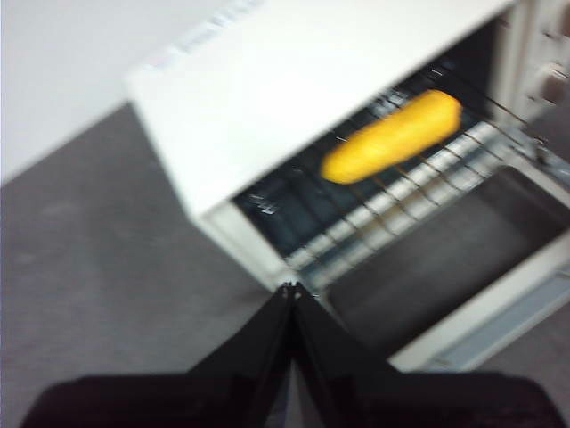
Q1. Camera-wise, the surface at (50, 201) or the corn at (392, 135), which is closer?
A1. the corn at (392, 135)

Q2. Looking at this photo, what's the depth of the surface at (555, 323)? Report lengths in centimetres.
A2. roughly 35.7 centimetres

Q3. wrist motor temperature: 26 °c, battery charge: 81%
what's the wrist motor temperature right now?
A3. 26 °c

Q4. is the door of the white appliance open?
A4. yes, it's open

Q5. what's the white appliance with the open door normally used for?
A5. baking or toasting food

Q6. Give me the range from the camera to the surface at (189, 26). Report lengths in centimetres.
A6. roughly 70.2 centimetres

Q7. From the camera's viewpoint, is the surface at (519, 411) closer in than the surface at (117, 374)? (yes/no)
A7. yes

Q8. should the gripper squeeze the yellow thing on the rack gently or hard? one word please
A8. gently

